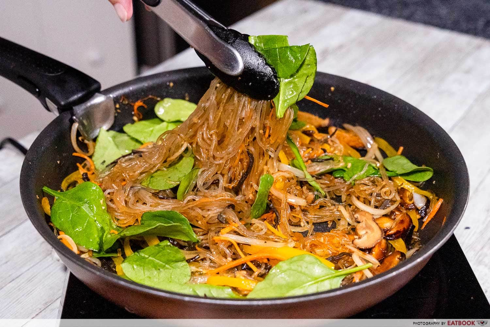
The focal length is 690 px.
The sliced mushroom at [366, 231] — depth?
A: 451 millimetres
B: 860 millimetres
C: 1639 millimetres
D: 237 millimetres
A
Can you estimate how wide the sliced mushroom at [366, 231] actually is? Measure in millimeters.
16 millimetres
I'm curious how wide the shredded carrot at [243, 262] is. Measure in millimeters.
3 millimetres
